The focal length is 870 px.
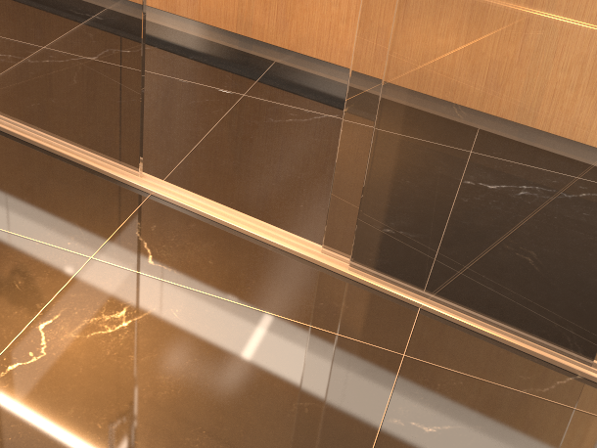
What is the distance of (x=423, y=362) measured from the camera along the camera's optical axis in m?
2.48

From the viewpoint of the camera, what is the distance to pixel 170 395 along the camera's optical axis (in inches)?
88.8

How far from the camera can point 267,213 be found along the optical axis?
9.88 feet

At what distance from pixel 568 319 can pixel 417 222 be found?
1.60ft

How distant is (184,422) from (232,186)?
1139 millimetres

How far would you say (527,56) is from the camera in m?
2.18

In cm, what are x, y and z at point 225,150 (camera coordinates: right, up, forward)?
(-28, 29, 335)

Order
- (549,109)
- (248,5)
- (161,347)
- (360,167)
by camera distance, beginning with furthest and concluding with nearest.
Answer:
(248,5), (360,167), (161,347), (549,109)

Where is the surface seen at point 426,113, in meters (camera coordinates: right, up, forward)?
(0.35, 0.30, 2.38)

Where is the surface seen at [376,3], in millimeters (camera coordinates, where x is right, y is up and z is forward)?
(210, 597, 2336)

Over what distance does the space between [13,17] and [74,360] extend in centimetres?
138

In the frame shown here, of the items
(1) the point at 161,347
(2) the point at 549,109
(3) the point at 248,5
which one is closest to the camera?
(2) the point at 549,109

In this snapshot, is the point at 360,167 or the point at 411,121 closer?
the point at 411,121

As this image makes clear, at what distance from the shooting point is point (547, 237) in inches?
93.7

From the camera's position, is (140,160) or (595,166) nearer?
(595,166)

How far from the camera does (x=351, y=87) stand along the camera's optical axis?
2.49m

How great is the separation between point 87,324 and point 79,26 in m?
1.07

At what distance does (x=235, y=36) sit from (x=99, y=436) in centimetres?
249

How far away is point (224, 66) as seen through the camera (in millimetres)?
4000

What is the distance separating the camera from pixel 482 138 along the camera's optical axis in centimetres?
234

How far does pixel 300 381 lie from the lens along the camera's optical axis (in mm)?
2355

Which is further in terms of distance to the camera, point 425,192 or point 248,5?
point 248,5

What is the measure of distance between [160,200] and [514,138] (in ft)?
4.17
